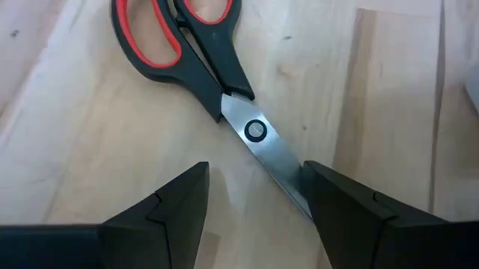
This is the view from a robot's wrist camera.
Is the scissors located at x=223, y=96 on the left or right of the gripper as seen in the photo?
My answer: left.

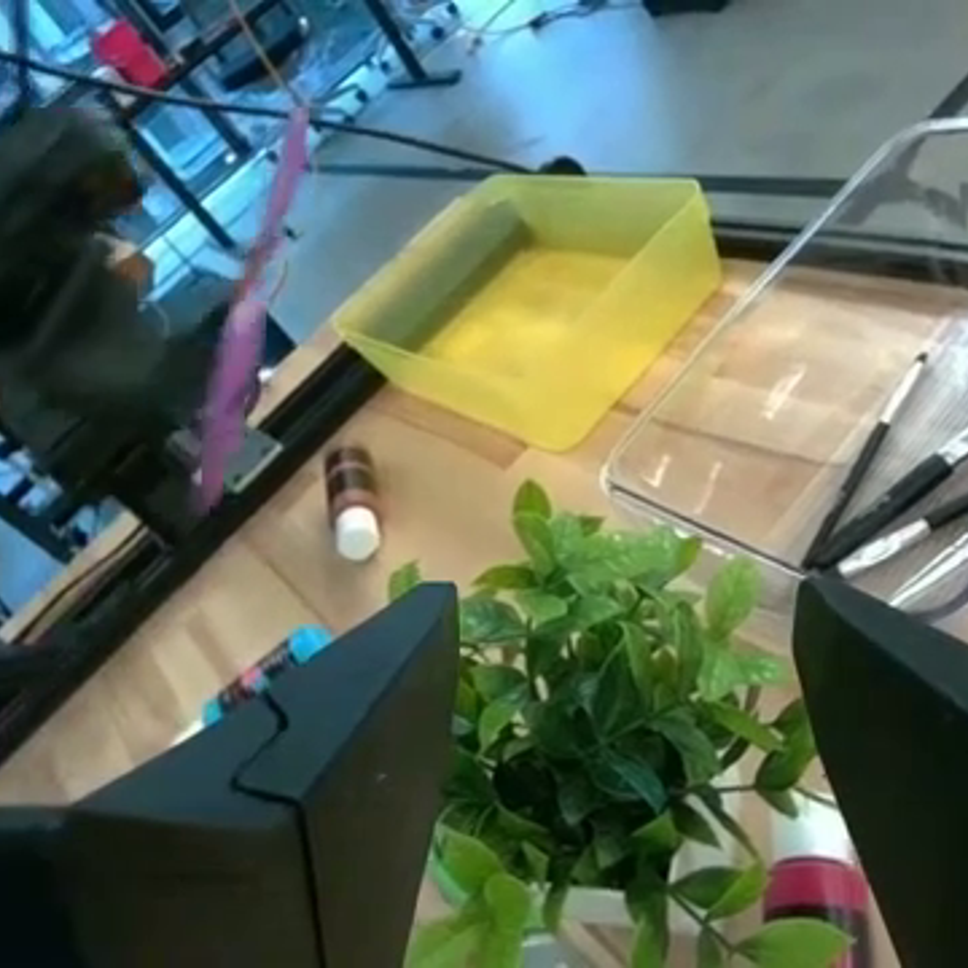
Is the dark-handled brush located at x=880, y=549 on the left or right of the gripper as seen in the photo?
My answer: right.

